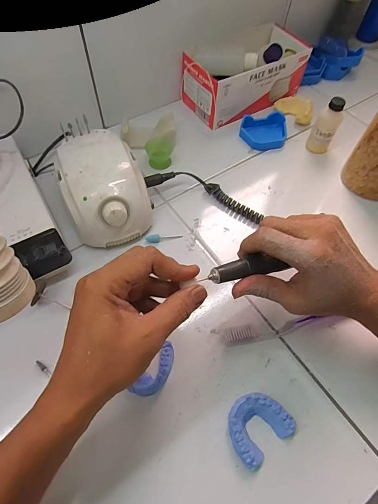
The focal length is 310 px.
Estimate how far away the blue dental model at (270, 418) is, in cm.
30.8
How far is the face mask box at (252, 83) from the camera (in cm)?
54.6
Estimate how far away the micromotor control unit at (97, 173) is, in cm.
40.9
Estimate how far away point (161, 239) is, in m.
0.416
